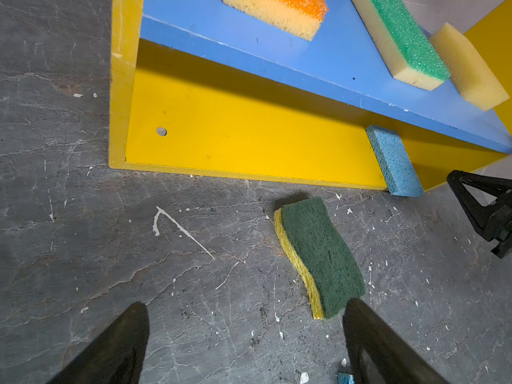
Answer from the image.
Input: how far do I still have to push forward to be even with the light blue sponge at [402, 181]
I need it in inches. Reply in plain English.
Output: Moving straight along its axis, the tool tip reaches the level of the light blue sponge at [402, 181] after 11.2 in.
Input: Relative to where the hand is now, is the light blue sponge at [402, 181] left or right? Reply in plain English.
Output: Compared with the jaws, the light blue sponge at [402, 181] is off to the right.
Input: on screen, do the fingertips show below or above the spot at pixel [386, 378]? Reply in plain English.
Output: In the 2D image, the fingertips are above the spot at pixel [386, 378].
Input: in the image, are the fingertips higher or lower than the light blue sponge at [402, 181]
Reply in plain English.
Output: The fingertips are lower in the image.
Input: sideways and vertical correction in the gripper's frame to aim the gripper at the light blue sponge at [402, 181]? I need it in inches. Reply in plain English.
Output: The in-plane displacement from the gripper axis to the light blue sponge at [402, 181] amounts to 9.7 in to the right and 3.5 in down.
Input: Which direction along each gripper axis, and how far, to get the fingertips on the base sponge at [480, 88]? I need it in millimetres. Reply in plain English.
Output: In the end effector's own frame, reaching the base sponge at [480, 88] takes a move of 279 mm to the right, 48 mm up and 245 mm forward.
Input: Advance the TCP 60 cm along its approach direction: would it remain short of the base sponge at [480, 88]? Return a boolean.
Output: false
